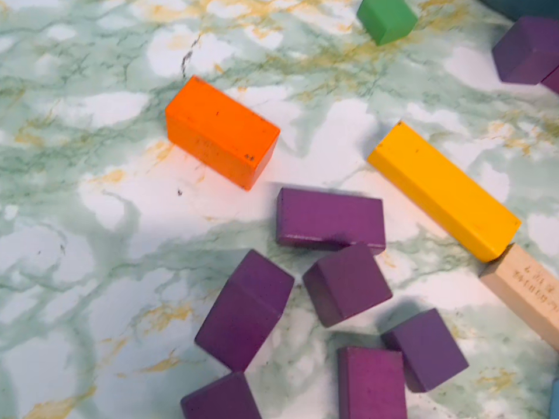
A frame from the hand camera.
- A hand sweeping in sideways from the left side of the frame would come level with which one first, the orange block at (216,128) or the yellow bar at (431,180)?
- the orange block
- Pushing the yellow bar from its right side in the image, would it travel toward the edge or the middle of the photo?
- the middle
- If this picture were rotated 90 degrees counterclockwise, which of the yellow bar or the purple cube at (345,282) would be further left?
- the yellow bar
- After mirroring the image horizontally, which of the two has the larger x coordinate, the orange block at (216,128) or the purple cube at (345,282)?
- the orange block
